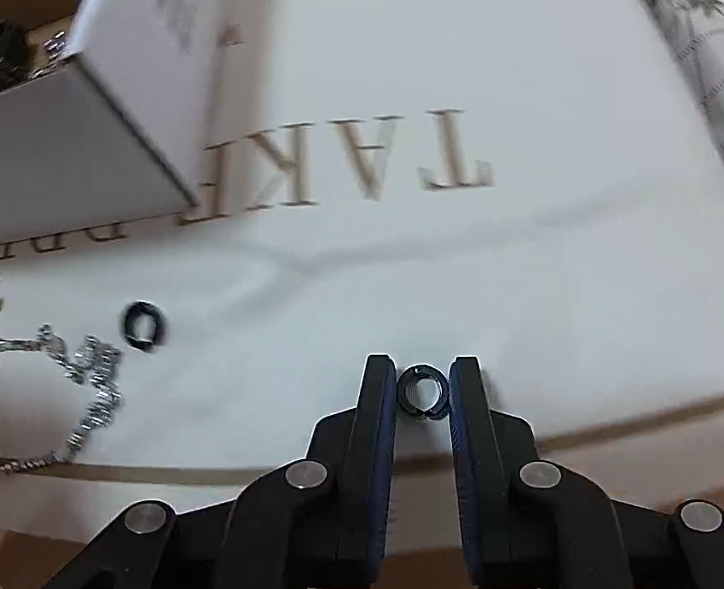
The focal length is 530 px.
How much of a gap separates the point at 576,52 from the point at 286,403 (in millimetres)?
146

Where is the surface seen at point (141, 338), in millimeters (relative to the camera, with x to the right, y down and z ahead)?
(-66, 14, 147)

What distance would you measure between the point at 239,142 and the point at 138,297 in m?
0.058

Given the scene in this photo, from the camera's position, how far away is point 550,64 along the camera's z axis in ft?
0.511

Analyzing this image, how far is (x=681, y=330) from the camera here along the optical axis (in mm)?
127

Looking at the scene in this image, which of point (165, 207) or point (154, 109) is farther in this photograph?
point (165, 207)

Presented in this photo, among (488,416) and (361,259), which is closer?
(488,416)

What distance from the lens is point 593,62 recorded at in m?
0.154

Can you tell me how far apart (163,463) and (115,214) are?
7.7 centimetres

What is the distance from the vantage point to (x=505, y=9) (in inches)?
6.47

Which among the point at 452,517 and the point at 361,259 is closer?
the point at 452,517

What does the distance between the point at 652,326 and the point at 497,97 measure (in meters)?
0.085

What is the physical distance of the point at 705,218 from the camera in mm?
134

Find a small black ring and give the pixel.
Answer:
[423,393]

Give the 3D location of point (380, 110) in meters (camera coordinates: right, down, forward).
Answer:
(0.005, -0.057, 0.158)

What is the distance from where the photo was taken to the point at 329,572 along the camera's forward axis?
6.9 centimetres

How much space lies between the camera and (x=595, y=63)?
0.504 ft

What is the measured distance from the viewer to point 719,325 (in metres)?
0.125
